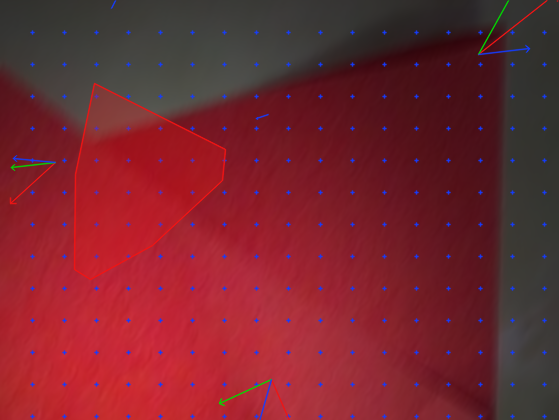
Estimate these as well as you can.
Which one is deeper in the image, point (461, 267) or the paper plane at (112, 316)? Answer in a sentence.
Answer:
When the paper plane at (112, 316) and point (461, 267) are compared by camera distance, the farther is point (461, 267).
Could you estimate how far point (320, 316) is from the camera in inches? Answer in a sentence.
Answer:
Point (320, 316) appears at a camera distance of 3.5in.
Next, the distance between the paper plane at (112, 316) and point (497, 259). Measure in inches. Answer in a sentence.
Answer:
The distance separating the paper plane at (112, 316) and point (497, 259) is roughly 2.2in.
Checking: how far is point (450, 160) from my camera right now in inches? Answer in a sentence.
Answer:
Point (450, 160) appears at a camera distance of 3.8in.
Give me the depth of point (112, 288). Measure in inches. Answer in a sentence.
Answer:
Measured from the camera, point (112, 288) is 2.9in away.
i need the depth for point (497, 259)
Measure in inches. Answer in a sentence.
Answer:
Measured from the camera, point (497, 259) is 4.2in away.
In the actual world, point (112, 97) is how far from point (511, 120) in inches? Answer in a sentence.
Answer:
As the crow flies, point (112, 97) to point (511, 120) is 2.4in.
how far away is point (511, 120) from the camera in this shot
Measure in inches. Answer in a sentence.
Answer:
In camera coordinates, point (511, 120) has a depth of 4.3in.
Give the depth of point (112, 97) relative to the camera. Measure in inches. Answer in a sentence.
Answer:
In camera coordinates, point (112, 97) has a depth of 2.7in.
